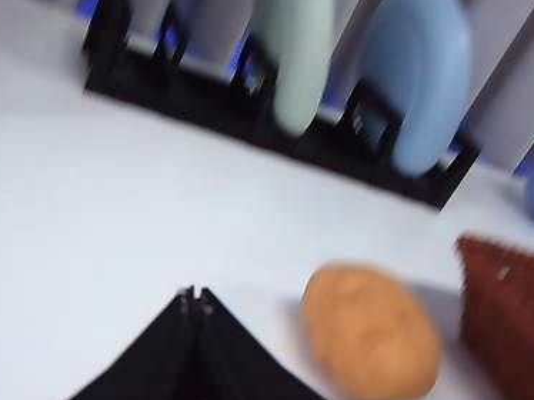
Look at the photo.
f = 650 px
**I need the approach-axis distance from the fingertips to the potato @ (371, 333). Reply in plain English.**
Depth-wise, along the approach, the potato @ (371, 333) lies in front of the fingers by 16.7cm.

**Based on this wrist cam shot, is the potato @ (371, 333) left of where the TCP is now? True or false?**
False.

